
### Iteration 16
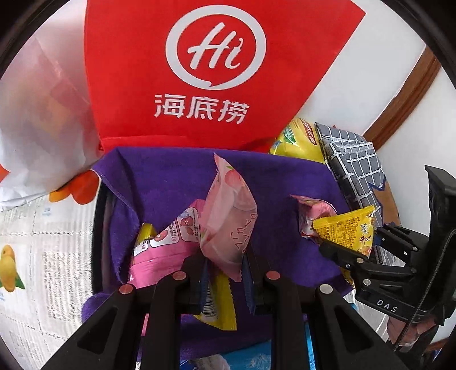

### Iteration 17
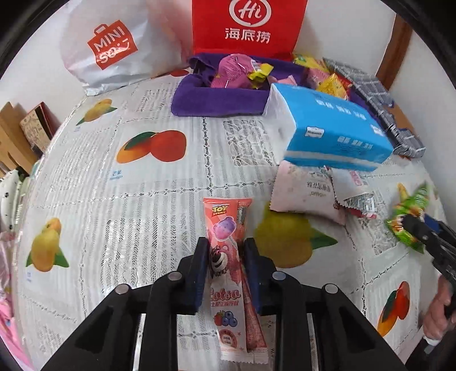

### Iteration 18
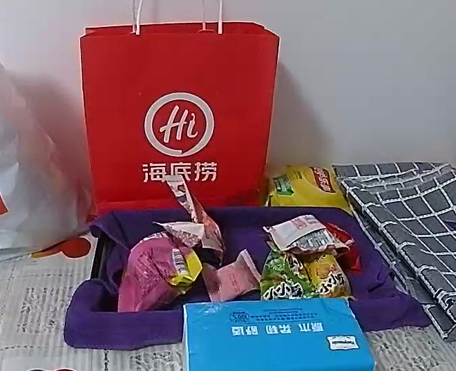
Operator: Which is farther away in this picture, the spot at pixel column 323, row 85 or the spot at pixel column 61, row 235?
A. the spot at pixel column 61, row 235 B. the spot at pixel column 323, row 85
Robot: B.
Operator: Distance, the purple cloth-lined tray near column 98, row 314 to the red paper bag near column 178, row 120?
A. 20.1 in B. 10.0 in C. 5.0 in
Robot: B.
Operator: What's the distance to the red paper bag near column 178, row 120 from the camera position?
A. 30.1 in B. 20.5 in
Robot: B.
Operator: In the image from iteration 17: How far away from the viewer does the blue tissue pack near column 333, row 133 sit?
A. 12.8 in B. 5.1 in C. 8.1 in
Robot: B.
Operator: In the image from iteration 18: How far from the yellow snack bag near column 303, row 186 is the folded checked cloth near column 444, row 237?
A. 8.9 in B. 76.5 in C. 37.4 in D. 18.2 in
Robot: A.
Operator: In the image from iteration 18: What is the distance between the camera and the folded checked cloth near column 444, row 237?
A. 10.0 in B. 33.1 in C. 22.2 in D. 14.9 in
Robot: C.
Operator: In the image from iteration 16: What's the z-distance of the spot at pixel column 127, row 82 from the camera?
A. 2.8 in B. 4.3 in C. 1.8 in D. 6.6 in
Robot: B.
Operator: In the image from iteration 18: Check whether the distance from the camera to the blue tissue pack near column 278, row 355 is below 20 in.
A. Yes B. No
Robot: A.
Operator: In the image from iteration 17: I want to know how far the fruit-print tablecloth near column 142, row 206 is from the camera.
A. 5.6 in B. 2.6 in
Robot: A.
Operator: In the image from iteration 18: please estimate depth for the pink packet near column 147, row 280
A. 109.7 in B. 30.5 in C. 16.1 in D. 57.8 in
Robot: C.
